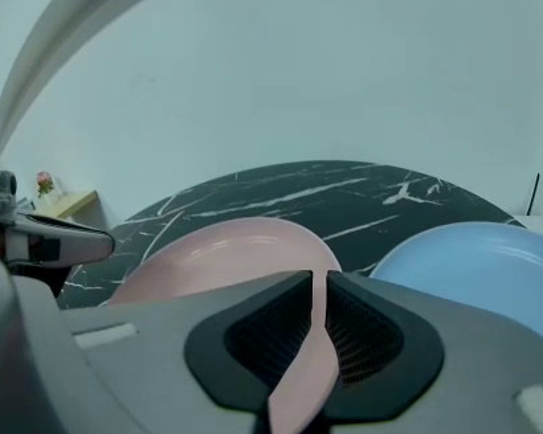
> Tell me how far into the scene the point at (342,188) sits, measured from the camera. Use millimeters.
353 mm.
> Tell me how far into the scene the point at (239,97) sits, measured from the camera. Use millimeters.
471 mm.
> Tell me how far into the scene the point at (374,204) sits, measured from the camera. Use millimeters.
285 mm.
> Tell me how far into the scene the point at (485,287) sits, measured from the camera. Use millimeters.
118 mm.
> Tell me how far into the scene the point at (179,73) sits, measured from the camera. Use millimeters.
473 mm.
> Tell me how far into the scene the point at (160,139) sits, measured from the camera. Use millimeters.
605 mm.
